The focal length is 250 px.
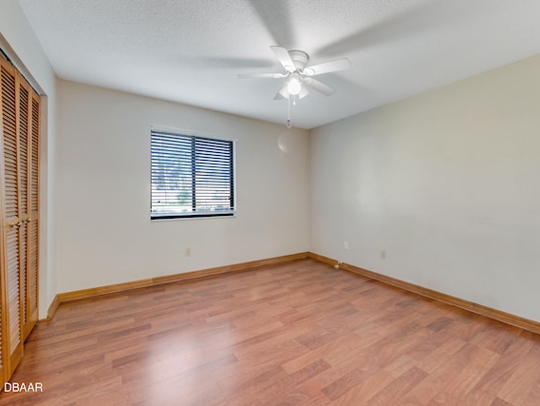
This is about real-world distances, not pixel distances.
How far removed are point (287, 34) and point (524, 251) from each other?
2.80m

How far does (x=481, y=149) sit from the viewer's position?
2.50 metres

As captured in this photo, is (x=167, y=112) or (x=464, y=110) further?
(x=167, y=112)

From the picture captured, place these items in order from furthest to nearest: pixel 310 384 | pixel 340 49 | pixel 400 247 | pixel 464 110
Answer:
pixel 400 247 → pixel 464 110 → pixel 340 49 → pixel 310 384

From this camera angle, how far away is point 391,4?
158cm

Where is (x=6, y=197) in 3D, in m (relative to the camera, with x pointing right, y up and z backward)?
(-1.67, 0.04, -1.56)

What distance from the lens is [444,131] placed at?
279 centimetres

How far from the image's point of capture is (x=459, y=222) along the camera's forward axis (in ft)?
8.75

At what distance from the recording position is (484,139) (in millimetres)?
2480

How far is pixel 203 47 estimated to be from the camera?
2.04 m

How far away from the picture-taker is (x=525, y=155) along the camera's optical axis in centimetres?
223

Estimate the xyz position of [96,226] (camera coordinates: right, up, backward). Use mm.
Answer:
(-2009, -275, -2848)

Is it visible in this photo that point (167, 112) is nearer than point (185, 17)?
No

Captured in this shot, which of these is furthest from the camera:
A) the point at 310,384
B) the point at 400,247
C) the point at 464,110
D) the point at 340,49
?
the point at 400,247

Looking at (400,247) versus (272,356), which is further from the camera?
(400,247)

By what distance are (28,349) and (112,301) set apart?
33.3 inches

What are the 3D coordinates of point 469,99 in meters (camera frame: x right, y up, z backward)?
(2.08, 1.08, -2.58)

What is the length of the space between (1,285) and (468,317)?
372cm

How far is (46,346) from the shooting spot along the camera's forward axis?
6.24 ft

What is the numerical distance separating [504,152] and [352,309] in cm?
211

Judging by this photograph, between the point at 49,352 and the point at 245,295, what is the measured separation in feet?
5.67

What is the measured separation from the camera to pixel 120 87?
282 centimetres

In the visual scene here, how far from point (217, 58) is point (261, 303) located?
247cm
